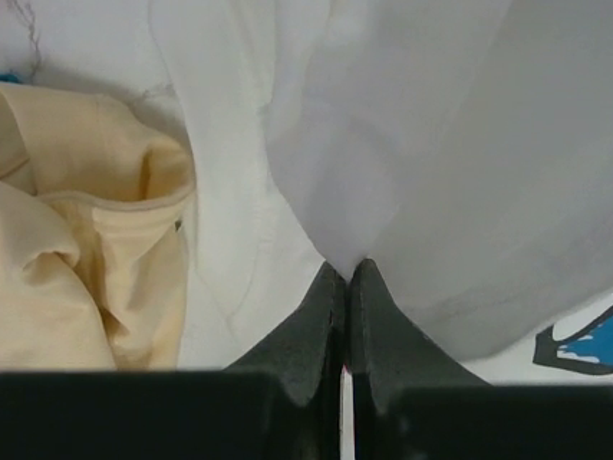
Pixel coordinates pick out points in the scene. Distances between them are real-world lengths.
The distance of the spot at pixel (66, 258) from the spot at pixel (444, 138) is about 13.3 centimeters.
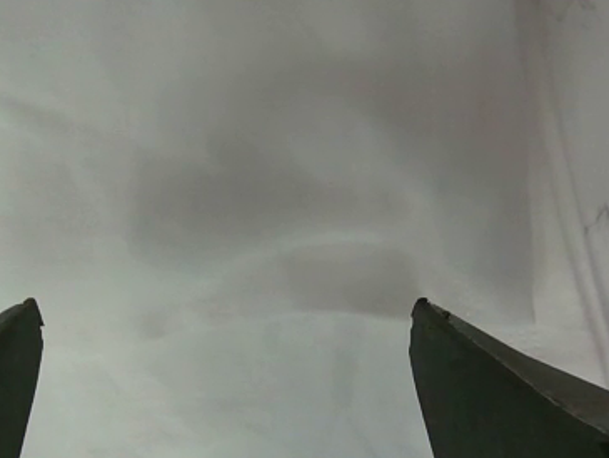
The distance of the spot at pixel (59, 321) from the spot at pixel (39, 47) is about 8.7 centimeters.
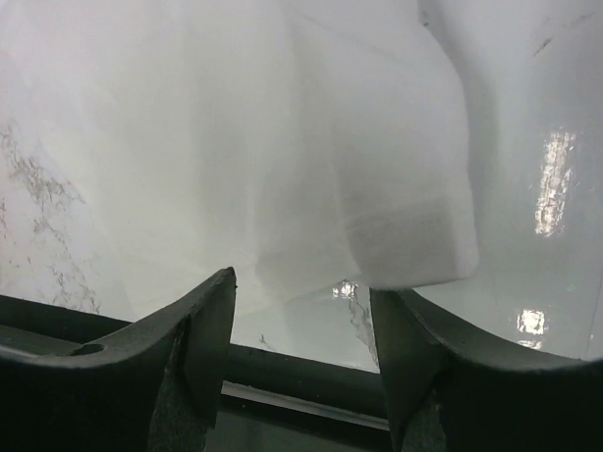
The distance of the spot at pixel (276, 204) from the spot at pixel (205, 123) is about 4.5 centimeters.
